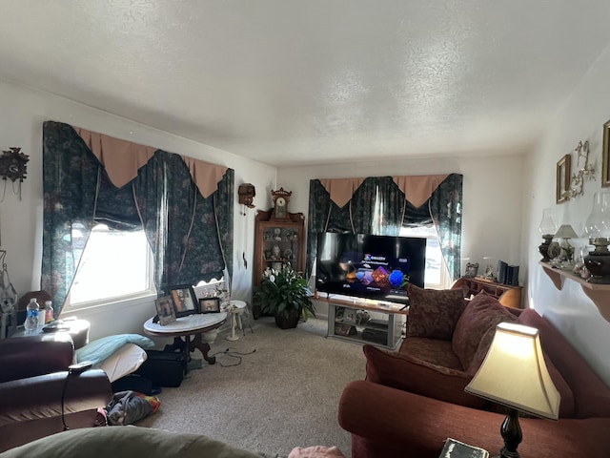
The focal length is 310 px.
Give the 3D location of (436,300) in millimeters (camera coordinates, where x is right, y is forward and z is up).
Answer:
(1230, 2869, -667)

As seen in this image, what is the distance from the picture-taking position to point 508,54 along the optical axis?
162cm

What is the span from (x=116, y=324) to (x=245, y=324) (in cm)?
176

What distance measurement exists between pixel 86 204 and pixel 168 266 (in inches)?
39.4

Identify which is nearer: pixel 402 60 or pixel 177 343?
pixel 402 60

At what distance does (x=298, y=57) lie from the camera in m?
1.71

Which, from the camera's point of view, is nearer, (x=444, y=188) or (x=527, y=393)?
(x=527, y=393)

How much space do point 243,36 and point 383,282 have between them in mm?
3214

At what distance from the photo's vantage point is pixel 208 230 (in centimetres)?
379

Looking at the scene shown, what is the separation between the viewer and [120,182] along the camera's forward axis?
2.81 metres

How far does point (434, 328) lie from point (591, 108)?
76.6 inches

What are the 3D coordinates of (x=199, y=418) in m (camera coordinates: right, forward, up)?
(-0.79, 2.29, -1.42)

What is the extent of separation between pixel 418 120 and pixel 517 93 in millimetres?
738

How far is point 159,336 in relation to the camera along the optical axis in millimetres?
2744

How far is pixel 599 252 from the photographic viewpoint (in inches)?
45.8

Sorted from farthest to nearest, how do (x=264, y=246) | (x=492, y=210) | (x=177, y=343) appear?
(x=264, y=246), (x=492, y=210), (x=177, y=343)

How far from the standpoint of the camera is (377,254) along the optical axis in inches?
159

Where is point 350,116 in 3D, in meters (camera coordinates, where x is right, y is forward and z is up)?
(0.39, 2.62, 0.96)

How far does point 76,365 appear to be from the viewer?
1.70 meters

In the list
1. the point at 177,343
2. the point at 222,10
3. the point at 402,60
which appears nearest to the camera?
the point at 222,10

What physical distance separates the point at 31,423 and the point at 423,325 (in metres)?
2.81

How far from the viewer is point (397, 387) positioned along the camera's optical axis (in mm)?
1361

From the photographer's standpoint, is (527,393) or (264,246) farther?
(264,246)
